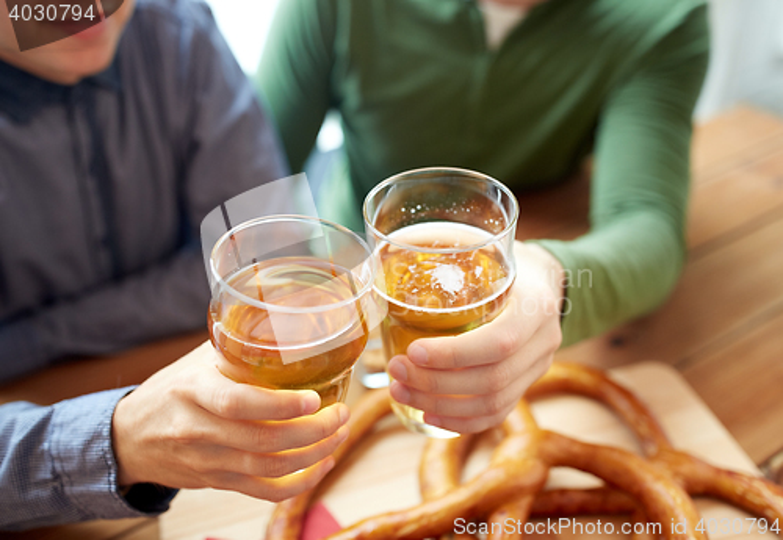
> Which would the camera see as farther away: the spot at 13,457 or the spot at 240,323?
The spot at 13,457, it's more distant.
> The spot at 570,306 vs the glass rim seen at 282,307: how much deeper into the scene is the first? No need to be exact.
8 inches more distance.
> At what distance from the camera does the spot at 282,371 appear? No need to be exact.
Looks like 18 inches.
